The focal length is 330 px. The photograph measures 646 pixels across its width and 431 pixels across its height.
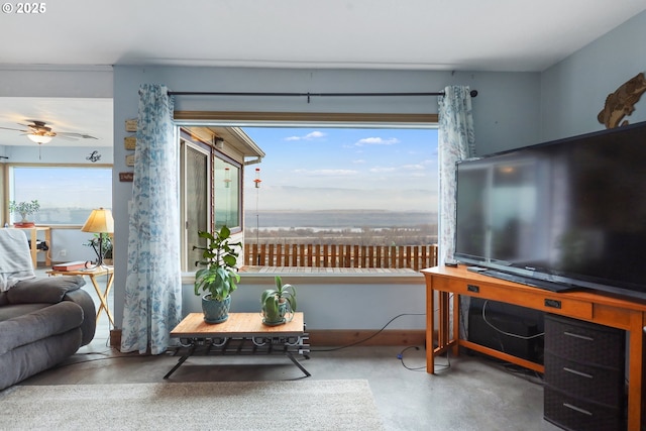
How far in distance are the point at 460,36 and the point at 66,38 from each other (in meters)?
2.97

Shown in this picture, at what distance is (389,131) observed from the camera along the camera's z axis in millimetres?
3301

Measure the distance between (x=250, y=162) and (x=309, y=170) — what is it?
104cm

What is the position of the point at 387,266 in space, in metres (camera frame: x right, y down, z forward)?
(0.67, 0.54, 3.41)

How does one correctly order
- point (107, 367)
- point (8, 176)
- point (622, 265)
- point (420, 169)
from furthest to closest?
1. point (8, 176)
2. point (420, 169)
3. point (107, 367)
4. point (622, 265)

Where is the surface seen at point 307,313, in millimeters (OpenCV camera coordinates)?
(-145, 906, 3016)

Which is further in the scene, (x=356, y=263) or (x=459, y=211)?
(x=356, y=263)

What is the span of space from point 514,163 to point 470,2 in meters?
1.06

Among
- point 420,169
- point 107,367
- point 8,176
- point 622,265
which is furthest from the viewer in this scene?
point 8,176

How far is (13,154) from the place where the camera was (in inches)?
248

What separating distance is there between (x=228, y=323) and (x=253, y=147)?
92.8 inches

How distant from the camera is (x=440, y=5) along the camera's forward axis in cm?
205

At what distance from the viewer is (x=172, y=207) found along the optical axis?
282cm

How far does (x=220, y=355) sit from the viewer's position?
274 centimetres

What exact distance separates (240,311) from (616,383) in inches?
103

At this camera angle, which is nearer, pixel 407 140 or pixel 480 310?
pixel 480 310

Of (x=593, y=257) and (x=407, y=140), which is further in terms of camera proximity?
(x=407, y=140)

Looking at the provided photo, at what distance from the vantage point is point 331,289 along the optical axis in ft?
9.93

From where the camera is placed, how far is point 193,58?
2.78 m

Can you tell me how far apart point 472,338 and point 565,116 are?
6.62ft

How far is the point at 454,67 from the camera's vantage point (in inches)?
115

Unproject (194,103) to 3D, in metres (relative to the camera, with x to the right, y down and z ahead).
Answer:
(-1.15, -1.00, 2.92)

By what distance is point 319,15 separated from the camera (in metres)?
2.17
